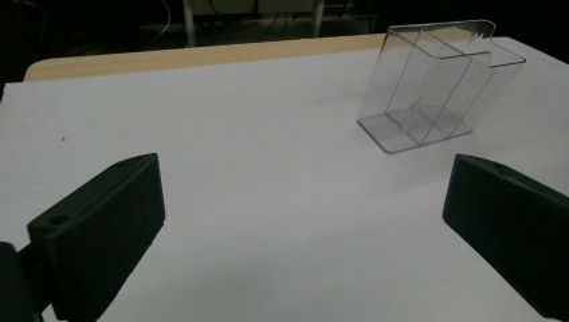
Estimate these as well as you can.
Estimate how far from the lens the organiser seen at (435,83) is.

235 mm.

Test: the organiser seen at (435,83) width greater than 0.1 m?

Yes.

